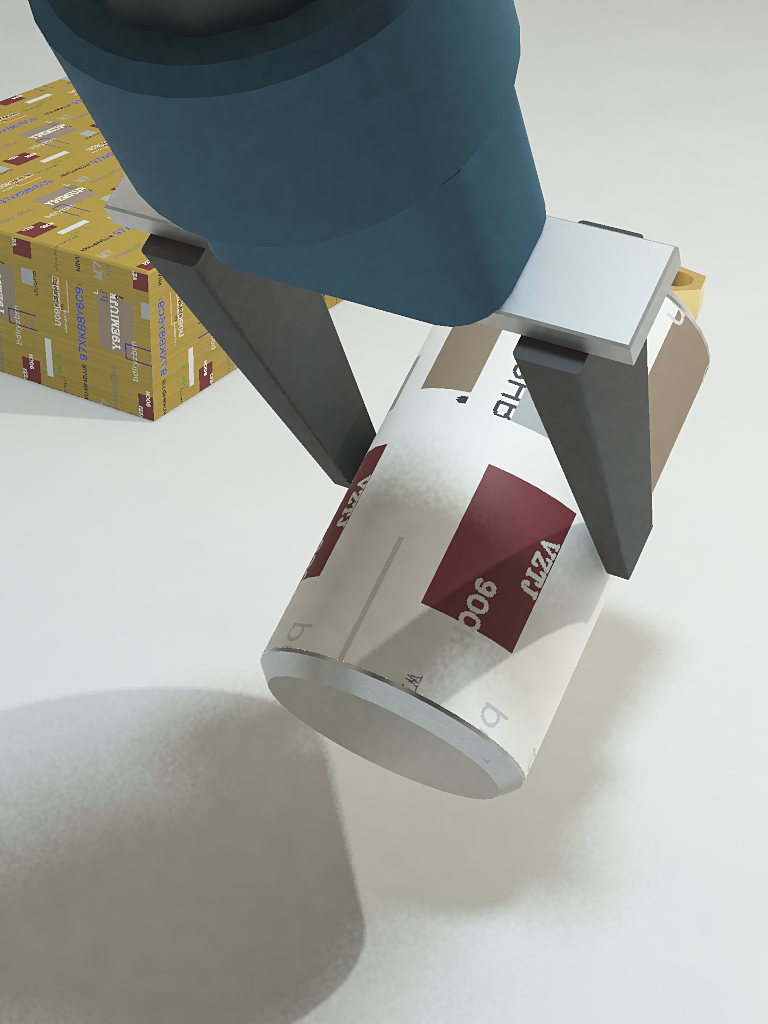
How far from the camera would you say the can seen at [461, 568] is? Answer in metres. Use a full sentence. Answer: The camera depth at the can seen at [461, 568] is 0.364 m.
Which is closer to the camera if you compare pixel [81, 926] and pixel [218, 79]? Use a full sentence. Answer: Between pixel [81, 926] and pixel [218, 79], the lens is nearest to pixel [218, 79].
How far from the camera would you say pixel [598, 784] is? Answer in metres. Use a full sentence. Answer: The depth of pixel [598, 784] is 0.454 m.
